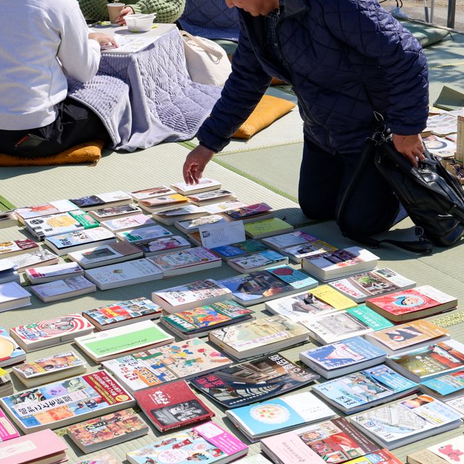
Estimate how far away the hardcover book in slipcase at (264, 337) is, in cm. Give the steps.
Edges: (218, 347), (303, 326)
Actual size ~ 25.7 cm
Size in pixels = sqrt((303 - 218)**2 + (347 - 326)**2) = 88 px
Focal length ~ 900 px
Distance from the camera = focal length * actual size / size in pixels = 900 * 25.7 / 88 = 262.8 cm
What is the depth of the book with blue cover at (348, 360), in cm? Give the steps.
Edges: (299, 358), (387, 352)
Actual size ~ 24.6 cm
Size in pixels = sqrt((387 - 299)**2 + (358 - 352)**2) = 88 px
Distance from the camera = focal length * actual size / size in pixels = 900 * 24.6 / 88 = 251.6 cm
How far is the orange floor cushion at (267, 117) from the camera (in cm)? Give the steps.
Edges: (233, 137), (289, 100)
Actual size ~ 35.3 cm
Size in pixels = sqrt((289 - 233)**2 + (137 - 100)**2) = 67 px
Distance from the camera = focal length * actual size / size in pixels = 900 * 35.3 / 67 = 474.2 cm
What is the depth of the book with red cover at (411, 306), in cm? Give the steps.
Edges: (365, 303), (457, 301)
Actual size ~ 28.5 cm
Size in pixels = sqrt((457 - 365)**2 + (303 - 301)**2) = 92 px
Distance from the camera = focal length * actual size / size in pixels = 900 * 28.5 / 92 = 278.8 cm
